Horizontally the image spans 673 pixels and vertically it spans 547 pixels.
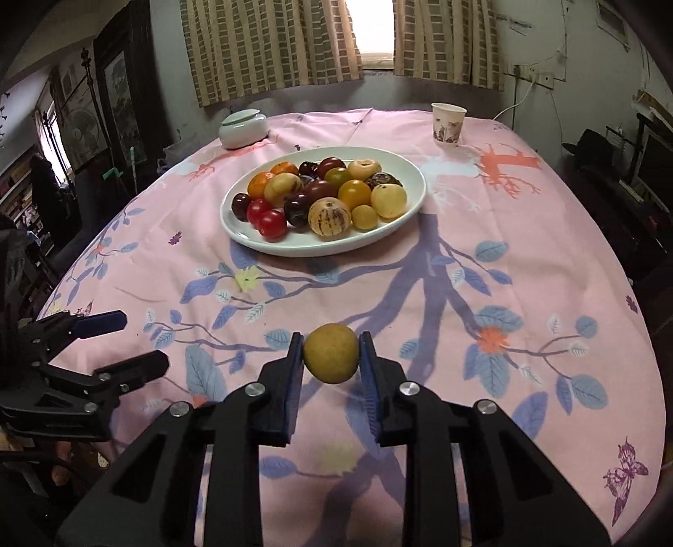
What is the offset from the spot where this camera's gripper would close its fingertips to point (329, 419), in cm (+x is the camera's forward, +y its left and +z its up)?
(2.0, 0.4, -5.7)

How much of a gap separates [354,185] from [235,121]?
1.578ft

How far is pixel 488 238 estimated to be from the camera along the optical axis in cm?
24.1

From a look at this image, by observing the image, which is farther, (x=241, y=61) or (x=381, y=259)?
(x=241, y=61)

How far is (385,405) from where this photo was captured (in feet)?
0.237

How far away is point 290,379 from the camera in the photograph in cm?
8.6

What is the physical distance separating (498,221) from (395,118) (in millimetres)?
485

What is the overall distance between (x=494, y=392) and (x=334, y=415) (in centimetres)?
11.0

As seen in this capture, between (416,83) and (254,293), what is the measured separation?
3.883 feet

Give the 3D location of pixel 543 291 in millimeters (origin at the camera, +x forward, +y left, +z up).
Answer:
(183, -196, -15)

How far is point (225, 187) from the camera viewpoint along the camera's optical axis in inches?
16.24

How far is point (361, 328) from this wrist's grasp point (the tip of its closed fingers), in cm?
6.9

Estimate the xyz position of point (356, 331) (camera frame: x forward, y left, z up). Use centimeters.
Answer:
(19.4, -1.8, -4.3)

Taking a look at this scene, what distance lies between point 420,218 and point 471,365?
0.176 metres

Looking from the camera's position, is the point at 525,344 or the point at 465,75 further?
the point at 465,75

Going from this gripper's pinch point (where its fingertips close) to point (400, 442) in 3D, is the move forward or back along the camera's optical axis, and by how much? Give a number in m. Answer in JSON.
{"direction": "back", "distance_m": 0.065}

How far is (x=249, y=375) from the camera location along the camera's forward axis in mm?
176

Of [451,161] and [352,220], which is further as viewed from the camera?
[451,161]

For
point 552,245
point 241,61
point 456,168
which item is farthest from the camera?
point 241,61

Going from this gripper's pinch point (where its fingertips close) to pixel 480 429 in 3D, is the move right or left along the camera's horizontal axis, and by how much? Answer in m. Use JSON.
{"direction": "right", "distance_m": 0.040}

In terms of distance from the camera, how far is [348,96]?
102.1cm

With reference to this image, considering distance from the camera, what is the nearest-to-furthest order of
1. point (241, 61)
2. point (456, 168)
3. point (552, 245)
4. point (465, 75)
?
point (552, 245)
point (456, 168)
point (465, 75)
point (241, 61)

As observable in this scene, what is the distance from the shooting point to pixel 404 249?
247mm

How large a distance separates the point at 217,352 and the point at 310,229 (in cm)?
16.2

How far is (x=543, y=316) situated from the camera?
6.52 inches

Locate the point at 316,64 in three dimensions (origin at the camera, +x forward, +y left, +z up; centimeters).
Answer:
(86.1, 7.7, 93.0)

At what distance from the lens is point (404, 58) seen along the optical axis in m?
0.745
